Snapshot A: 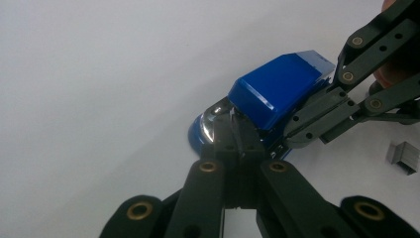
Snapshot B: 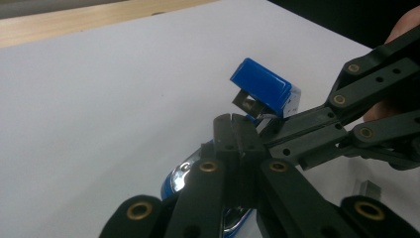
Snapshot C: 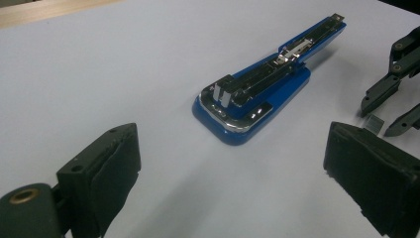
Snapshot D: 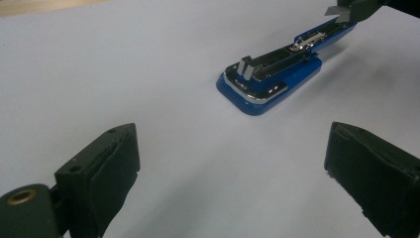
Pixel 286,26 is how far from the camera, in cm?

32.3

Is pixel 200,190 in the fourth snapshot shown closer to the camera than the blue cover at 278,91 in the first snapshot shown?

No

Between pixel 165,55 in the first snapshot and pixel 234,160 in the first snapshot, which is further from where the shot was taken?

pixel 165,55 in the first snapshot

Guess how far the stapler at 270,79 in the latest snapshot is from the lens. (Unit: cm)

21.0

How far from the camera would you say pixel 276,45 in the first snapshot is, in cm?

23.2

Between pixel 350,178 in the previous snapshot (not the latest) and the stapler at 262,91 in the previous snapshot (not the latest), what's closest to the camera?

pixel 350,178 in the previous snapshot (not the latest)

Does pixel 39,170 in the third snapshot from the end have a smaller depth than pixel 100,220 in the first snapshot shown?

No

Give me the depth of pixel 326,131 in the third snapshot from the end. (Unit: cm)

10.0

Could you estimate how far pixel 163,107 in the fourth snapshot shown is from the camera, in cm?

19.2

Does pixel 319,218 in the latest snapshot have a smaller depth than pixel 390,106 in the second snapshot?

No

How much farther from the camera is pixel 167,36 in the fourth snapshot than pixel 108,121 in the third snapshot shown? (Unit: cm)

9.0

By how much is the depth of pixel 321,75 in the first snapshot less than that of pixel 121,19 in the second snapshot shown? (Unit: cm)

21.8

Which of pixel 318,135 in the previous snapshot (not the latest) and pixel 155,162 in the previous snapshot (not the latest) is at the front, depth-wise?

pixel 155,162 in the previous snapshot (not the latest)

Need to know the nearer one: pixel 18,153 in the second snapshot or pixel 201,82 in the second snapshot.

pixel 18,153 in the second snapshot

